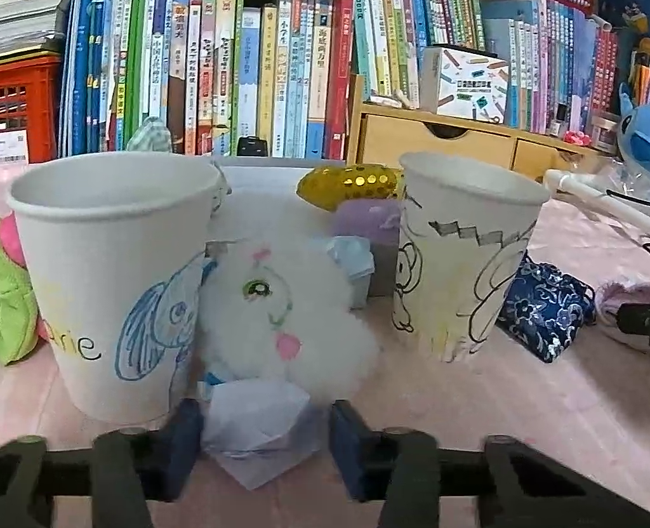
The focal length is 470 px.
[request] Between the spot at (x=419, y=398) and the spot at (x=557, y=237), how much farther out is the latter, in cm?
[reply] 26.2 cm.
[request] Distance of the crumpled pale paper-like wad at (x=256, y=426) from the lens, in cm?
[reply] 13.4 cm.
[request] What's the camera depth reading for the white plush, in cm?
[reply] 18.2 cm.
